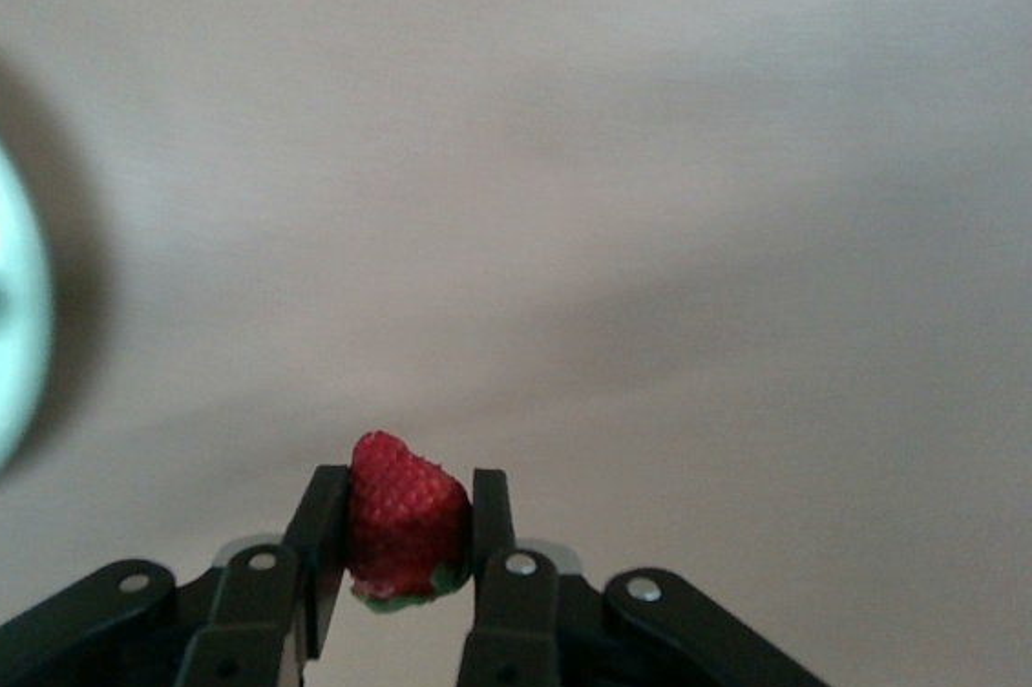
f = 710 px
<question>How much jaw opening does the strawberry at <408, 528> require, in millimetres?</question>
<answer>Maybe 24 mm.</answer>
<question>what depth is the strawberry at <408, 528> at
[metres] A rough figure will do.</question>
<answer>About 0.14 m.</answer>
